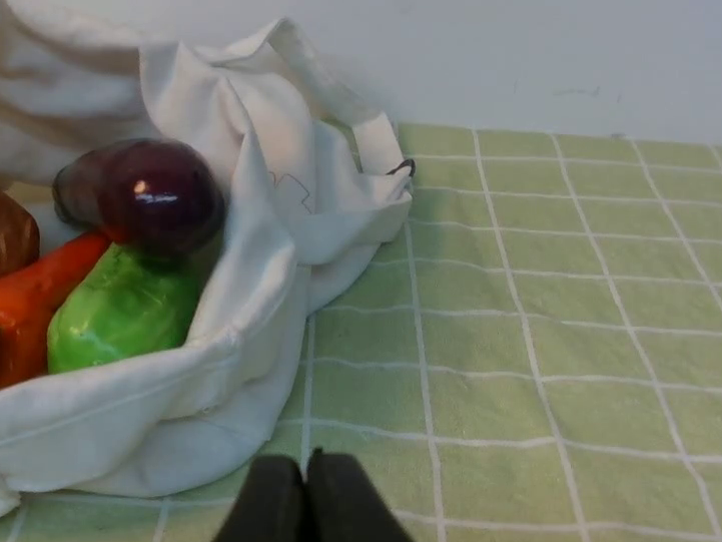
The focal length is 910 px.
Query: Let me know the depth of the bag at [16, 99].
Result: Its depth is about 35.0 cm.
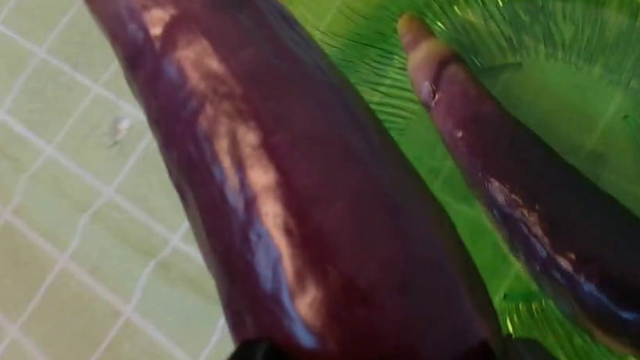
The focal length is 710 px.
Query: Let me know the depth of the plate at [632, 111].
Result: Its depth is about 30.2 cm.
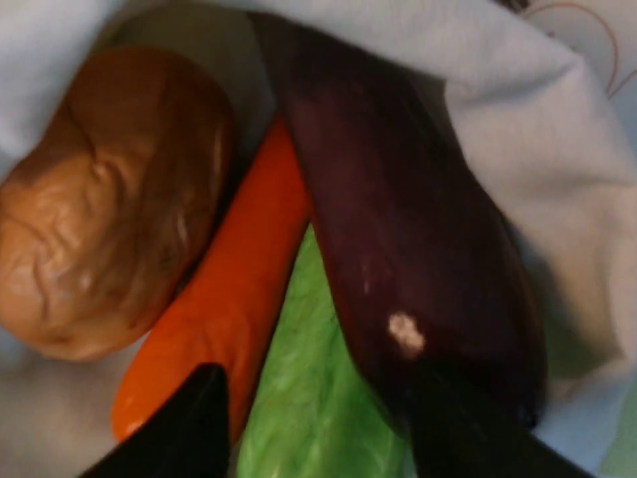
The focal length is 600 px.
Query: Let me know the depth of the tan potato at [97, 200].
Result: Its depth is about 16.0 cm.
